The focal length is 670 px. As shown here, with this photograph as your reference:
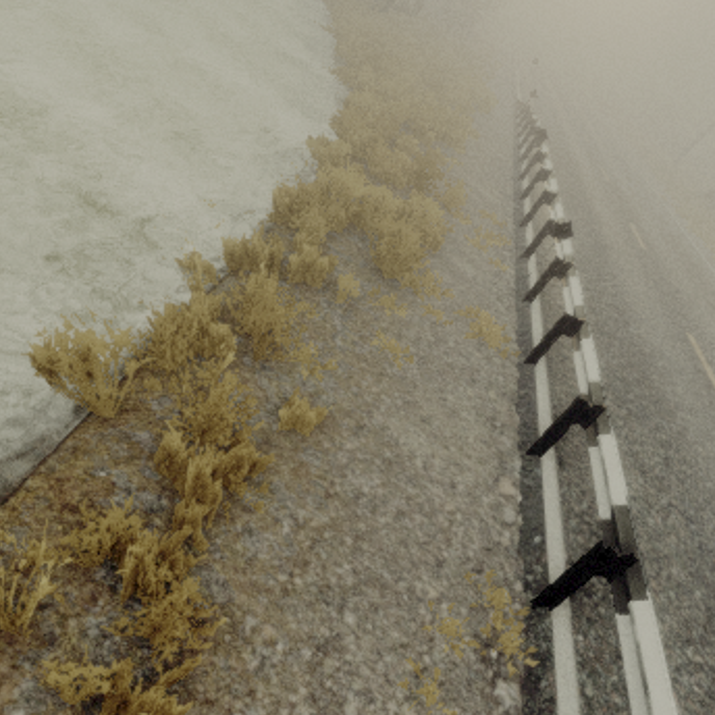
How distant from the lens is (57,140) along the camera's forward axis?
8293 millimetres

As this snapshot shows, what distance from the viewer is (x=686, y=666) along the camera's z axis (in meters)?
5.29

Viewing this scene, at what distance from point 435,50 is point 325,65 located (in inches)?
467

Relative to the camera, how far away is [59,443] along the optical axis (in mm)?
4477

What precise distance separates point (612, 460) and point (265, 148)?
7.87 metres

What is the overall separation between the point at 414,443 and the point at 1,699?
12.8 ft

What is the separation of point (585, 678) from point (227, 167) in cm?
814

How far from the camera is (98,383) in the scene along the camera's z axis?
462 cm

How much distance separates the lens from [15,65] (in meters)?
9.39

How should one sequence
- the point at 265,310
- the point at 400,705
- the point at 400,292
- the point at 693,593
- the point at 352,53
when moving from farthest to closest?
the point at 352,53 → the point at 400,292 → the point at 693,593 → the point at 265,310 → the point at 400,705

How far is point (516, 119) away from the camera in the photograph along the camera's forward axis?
25693 millimetres

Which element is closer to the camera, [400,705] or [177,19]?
[400,705]

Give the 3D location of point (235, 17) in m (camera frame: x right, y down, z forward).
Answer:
(-3.23, -8.99, 17.75)

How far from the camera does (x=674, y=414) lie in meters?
9.35

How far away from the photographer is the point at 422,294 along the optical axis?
8.89 metres

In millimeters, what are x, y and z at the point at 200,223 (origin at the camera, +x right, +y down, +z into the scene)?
(-1942, -1650, 8226)

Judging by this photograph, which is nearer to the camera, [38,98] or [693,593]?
[693,593]

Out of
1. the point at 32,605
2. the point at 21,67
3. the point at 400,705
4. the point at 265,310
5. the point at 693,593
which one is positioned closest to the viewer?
the point at 32,605

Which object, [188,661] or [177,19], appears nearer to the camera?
[188,661]

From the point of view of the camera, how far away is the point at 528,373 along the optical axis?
8372mm

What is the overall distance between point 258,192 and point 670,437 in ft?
21.5

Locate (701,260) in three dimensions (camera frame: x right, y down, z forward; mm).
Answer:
(11043, -3092, 21504)
